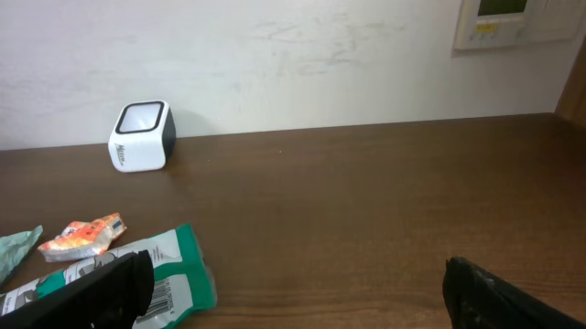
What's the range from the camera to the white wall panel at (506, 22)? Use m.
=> Around 0.516 metres
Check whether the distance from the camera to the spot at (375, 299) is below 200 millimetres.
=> No
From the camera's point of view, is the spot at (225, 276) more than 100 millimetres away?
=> Yes
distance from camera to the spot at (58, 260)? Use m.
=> Around 0.335 metres
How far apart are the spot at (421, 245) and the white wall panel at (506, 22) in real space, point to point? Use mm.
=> Around 453 millimetres
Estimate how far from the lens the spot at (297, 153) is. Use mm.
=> Around 535 millimetres
